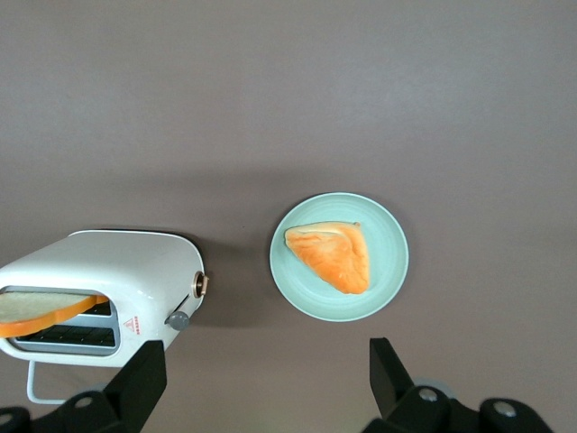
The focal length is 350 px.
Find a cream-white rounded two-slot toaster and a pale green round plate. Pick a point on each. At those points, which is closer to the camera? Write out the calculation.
Cream-white rounded two-slot toaster: at (149, 272), depth ~ 41.3 cm
Pale green round plate: at (311, 295), depth ~ 53.8 cm
Comparison: 41.3 < 53.8
Closer: cream-white rounded two-slot toaster
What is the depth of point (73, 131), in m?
0.52
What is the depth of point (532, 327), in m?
0.53
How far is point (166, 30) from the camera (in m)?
0.47
